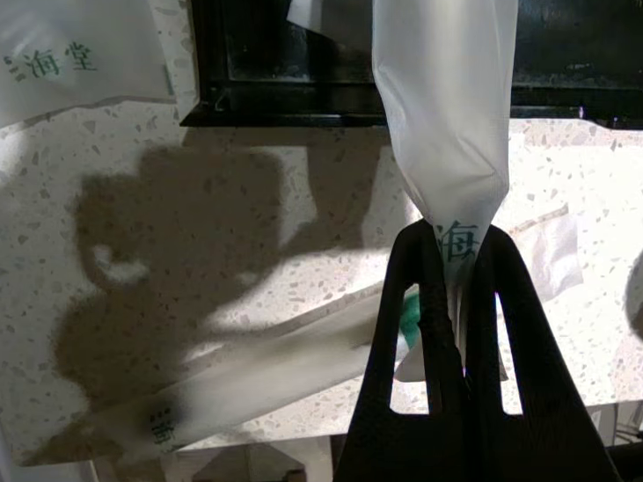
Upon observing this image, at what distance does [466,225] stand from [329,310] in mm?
140

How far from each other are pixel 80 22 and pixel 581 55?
0.167 meters

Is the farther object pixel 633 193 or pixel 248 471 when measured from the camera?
pixel 248 471

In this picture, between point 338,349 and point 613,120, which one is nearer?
point 613,120

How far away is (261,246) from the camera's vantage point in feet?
0.771

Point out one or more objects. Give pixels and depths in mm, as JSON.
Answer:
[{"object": "long white sachet", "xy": [445, 92], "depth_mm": 115}, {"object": "squarish sachet", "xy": [36, 32], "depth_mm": 186}]

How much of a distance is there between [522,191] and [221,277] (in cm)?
12.9

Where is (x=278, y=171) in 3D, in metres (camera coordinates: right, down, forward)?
(-0.016, -0.026, 0.224)

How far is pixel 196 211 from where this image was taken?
0.228 m

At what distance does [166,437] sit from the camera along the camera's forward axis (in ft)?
0.797

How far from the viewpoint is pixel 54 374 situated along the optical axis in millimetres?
250

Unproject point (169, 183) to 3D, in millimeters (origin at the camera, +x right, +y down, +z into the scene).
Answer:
(-55, -21, 224)

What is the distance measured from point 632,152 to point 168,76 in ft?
0.604

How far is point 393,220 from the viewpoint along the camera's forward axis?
0.234 metres

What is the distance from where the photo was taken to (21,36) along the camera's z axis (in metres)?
0.186

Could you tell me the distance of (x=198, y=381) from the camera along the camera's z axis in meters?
0.249

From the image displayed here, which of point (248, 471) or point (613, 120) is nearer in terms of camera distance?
point (613, 120)

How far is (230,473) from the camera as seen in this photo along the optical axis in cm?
131.9
